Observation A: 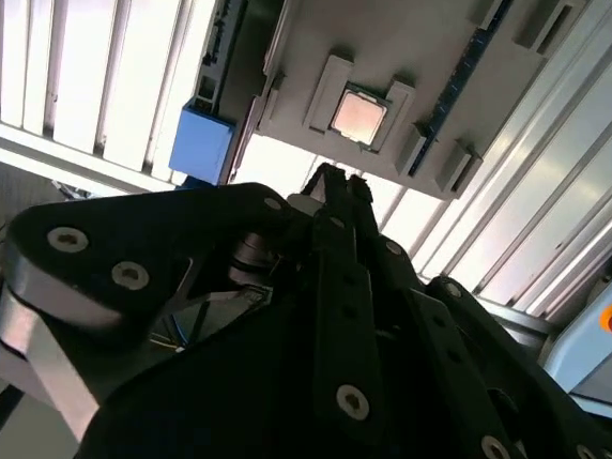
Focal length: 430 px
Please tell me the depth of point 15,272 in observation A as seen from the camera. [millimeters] Approx. 69 mm
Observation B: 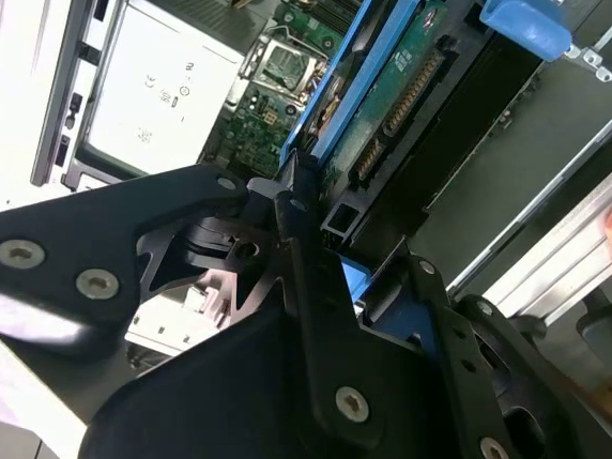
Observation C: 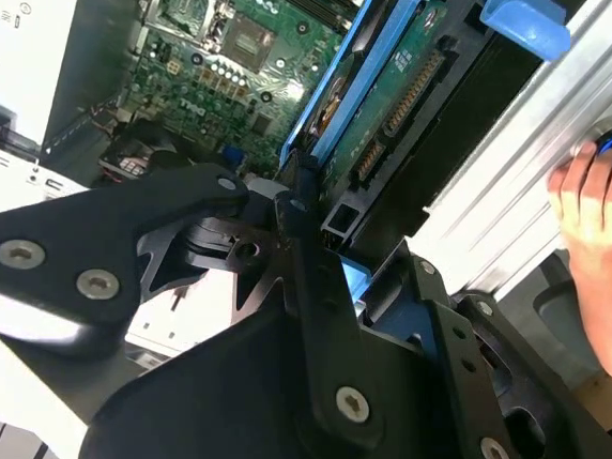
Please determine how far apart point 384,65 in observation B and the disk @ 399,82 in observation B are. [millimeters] Approx. 18 mm
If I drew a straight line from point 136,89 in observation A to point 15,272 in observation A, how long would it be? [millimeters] Approx. 282 mm
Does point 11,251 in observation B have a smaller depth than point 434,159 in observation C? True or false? True
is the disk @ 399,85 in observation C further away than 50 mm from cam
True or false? True
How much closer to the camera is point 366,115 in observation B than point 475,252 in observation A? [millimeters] 256 mm
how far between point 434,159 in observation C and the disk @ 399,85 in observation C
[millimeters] Approx. 22 mm
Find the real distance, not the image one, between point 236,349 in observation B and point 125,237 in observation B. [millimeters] Approx. 29 mm
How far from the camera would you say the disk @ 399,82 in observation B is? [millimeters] Approx. 114 mm
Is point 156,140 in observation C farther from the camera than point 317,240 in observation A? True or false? True
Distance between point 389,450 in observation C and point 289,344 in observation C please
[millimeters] Approx. 23 mm
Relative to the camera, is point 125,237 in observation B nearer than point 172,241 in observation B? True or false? True
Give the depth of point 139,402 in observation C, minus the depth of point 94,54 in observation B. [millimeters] -206 mm
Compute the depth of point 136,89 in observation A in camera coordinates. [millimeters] Approx. 315 mm
